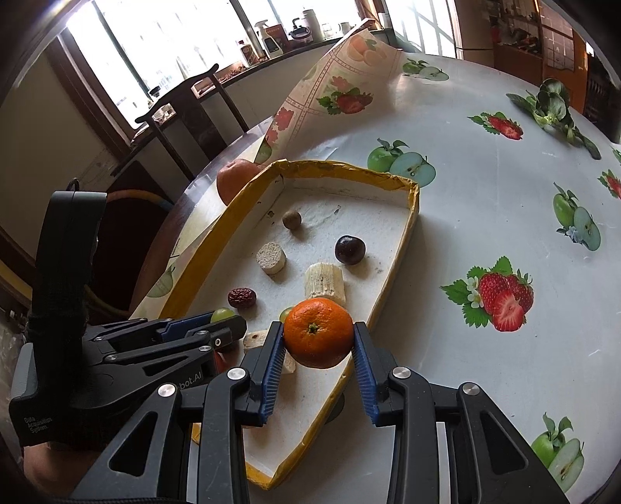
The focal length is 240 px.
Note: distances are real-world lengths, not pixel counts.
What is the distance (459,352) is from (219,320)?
18.4cm

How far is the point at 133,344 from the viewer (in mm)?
127

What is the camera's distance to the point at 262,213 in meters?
0.29

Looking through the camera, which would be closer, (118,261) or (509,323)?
(509,323)

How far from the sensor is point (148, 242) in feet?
3.54

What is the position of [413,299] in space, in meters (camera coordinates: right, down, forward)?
(0.082, 0.027, 0.191)

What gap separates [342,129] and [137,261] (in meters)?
1.33

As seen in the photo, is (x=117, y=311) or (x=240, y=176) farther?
(x=117, y=311)

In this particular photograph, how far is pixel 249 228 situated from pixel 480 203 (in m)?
0.27

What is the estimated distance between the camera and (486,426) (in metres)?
0.05

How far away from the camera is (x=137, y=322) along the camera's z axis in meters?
0.14

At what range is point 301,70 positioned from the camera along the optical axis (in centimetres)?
97.1

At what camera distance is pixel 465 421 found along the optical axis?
0.05 m

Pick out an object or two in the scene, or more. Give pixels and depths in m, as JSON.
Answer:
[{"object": "small orange", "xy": [319, 333], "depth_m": 0.101}, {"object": "fruit-print tablecloth", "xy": [485, 240], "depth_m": 0.193}]

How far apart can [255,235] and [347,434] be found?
0.23 metres

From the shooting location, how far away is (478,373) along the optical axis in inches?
5.51

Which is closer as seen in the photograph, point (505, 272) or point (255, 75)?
point (505, 272)

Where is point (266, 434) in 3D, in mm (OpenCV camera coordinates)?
(-42, 138, 159)
